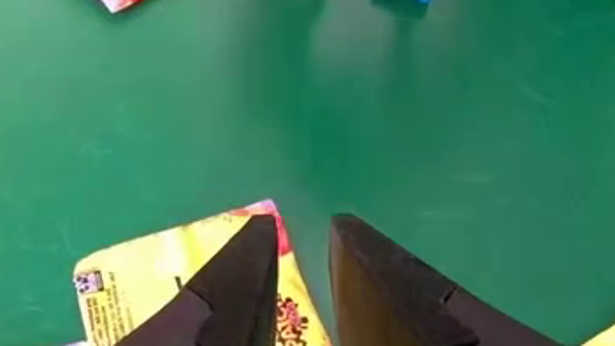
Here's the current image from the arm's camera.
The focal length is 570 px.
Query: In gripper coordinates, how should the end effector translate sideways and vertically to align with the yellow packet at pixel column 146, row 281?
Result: Left: 2.0 inches, then down: 2.6 inches.
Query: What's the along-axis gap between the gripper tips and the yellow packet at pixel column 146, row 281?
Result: 3.4 inches.
